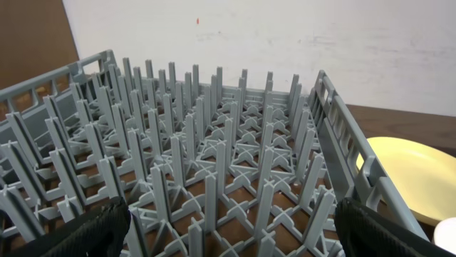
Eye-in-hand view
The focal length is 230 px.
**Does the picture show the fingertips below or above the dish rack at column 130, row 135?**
Below

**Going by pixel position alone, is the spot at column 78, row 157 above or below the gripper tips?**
Above

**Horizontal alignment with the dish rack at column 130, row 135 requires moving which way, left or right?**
left

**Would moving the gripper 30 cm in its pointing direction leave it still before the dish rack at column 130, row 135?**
No

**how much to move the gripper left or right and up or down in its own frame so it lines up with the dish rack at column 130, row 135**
11.6 cm to the left; 5.5 cm down

